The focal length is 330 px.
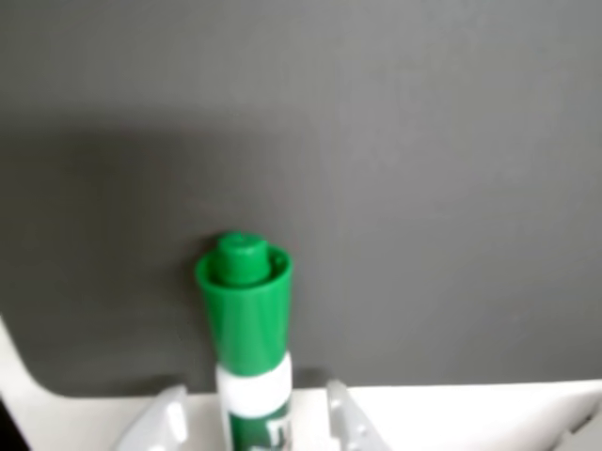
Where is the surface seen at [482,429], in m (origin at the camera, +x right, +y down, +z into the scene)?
(0.053, 0.058, 0.094)

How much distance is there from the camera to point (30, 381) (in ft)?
0.28

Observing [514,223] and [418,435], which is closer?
[514,223]

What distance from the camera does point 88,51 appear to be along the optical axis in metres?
0.06

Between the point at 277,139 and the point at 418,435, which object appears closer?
the point at 277,139

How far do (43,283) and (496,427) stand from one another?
4.93 inches

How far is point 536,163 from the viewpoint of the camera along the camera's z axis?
2.53 inches

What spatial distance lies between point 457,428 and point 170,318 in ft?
0.28

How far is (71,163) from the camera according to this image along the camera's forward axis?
0.06 metres

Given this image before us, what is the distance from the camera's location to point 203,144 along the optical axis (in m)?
0.06

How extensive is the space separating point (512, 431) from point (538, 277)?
0.175 feet

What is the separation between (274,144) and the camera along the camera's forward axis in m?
0.06

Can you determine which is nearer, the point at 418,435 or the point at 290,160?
the point at 290,160

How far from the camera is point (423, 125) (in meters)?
0.06

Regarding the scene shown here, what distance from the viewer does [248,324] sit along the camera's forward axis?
0.06 meters

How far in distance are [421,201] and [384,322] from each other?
0.03 meters

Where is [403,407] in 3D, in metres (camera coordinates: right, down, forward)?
(0.029, 0.049, 0.090)

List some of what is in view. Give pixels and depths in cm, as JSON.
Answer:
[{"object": "green marker", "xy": [246, 337], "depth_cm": 6.3}]
